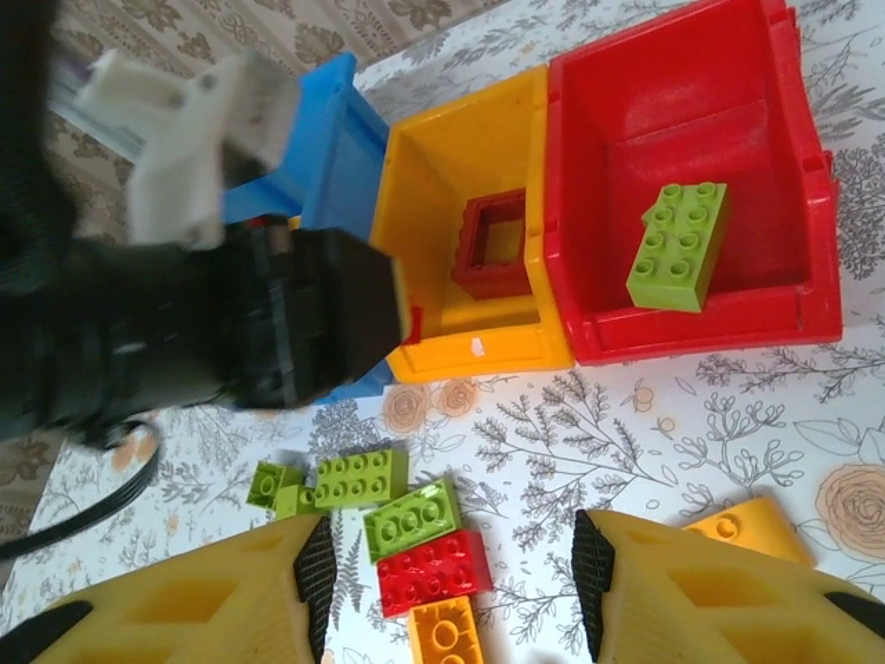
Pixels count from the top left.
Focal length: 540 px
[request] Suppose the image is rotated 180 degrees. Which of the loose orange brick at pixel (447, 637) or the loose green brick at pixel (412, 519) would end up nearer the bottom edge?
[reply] The loose green brick.
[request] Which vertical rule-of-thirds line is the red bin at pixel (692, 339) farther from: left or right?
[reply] Left.
